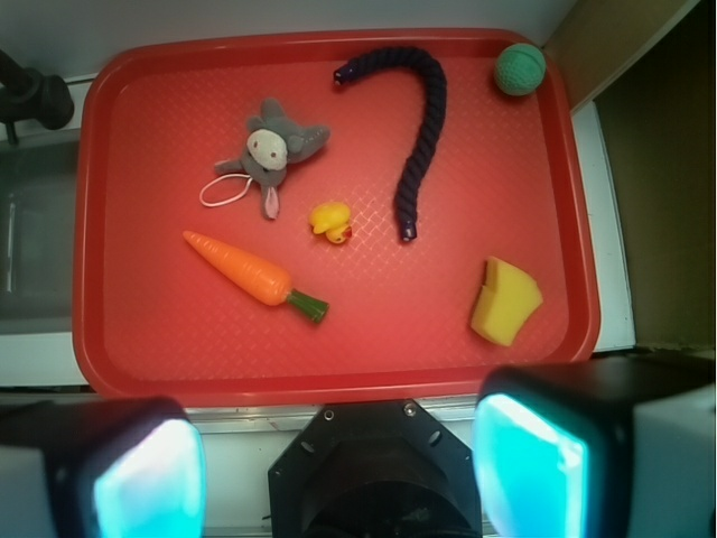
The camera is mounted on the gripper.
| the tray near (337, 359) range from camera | 278 mm |
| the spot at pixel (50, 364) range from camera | 282 mm |
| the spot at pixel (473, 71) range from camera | 298 mm |
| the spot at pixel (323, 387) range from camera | 265 mm |
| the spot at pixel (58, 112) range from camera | 291 mm |
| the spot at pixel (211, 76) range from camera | 299 mm |
